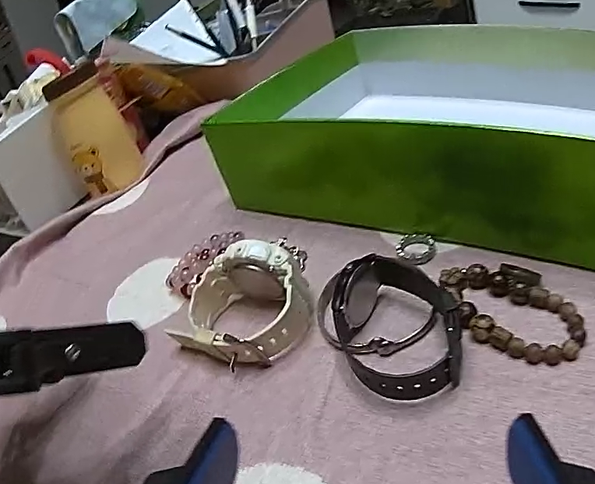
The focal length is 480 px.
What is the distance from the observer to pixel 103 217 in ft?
1.44

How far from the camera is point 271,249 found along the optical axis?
239 mm

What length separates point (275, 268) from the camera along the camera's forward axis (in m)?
0.23

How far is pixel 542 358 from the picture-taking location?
177 millimetres

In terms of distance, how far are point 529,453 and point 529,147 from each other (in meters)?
0.14

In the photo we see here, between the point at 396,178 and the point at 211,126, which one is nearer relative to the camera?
the point at 396,178

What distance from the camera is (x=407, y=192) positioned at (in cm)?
25.1

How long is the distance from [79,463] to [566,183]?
275 mm

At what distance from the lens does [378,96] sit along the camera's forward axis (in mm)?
460

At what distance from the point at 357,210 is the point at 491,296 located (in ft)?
0.33

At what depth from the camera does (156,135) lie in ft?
1.95

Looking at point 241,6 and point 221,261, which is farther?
point 241,6

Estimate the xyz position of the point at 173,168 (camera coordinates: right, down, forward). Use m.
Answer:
(-0.128, -0.076, 0.478)

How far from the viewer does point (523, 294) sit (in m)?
0.20

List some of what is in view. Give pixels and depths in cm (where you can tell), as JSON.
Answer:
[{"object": "small silver ring", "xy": [417, 246]}, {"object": "yellow bear pouch", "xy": [96, 137], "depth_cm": 44.9}, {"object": "dark watch", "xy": [396, 324], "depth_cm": 22.3}, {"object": "cream watch", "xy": [248, 301], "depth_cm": 27.2}, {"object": "open green box", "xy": [427, 184], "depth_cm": 23.9}, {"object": "brown bead bracelet", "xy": [525, 312]}]

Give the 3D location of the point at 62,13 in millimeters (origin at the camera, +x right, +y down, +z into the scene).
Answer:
(-342, -328, 567)

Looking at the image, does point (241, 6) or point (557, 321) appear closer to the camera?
point (557, 321)

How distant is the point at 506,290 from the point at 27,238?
0.43m
